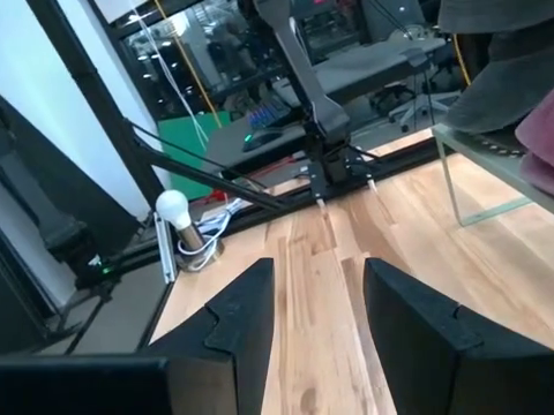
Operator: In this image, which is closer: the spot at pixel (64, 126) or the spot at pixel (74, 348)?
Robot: The spot at pixel (74, 348).
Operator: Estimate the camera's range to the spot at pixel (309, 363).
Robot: Approx. 41.8 centimeters.
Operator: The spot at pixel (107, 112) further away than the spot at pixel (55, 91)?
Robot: No.
